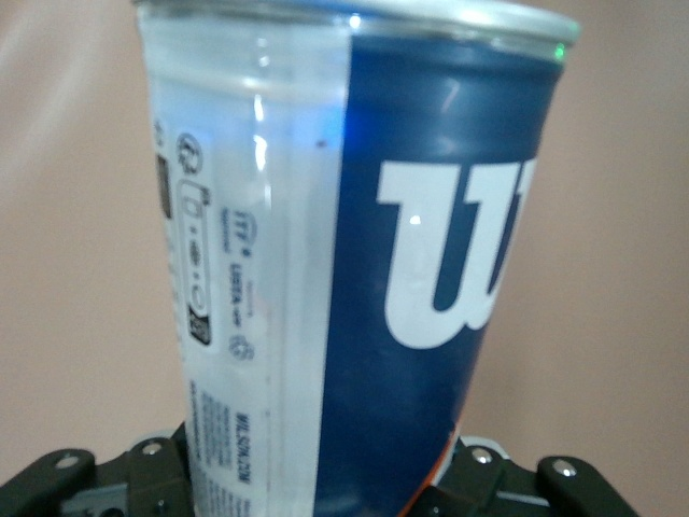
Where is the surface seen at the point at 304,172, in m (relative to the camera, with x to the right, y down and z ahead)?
(-0.007, -0.014, 0.063)

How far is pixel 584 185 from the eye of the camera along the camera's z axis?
394 mm

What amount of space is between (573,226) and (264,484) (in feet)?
1.216

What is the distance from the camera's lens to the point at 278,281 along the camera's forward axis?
69 mm

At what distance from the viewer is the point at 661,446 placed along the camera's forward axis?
1.053 ft

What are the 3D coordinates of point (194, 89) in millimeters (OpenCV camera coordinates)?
(-23, -26, 62)

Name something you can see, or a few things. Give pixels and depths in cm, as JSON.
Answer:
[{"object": "can", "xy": [355, 260], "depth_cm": 6.8}]

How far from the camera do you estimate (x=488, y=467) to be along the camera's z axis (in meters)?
0.106

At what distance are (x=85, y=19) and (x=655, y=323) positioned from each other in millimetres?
549

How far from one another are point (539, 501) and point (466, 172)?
0.085 m

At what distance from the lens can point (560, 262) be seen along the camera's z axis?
35.8 centimetres

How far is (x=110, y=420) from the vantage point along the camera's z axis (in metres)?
0.262

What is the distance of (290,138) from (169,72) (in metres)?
0.021

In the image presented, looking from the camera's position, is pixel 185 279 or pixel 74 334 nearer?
pixel 185 279

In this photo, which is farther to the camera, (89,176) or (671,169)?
(671,169)

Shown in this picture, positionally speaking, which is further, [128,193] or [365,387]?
[128,193]

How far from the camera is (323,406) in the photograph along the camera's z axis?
0.079 metres

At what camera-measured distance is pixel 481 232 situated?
72mm
